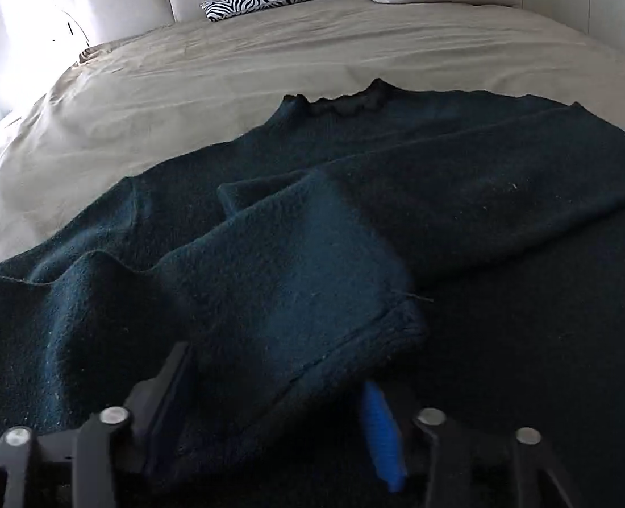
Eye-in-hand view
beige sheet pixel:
(213, 91)
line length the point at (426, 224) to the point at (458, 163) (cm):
7
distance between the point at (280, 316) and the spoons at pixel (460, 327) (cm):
Not found
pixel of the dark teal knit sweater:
(469, 182)
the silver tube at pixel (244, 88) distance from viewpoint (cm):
Not in view
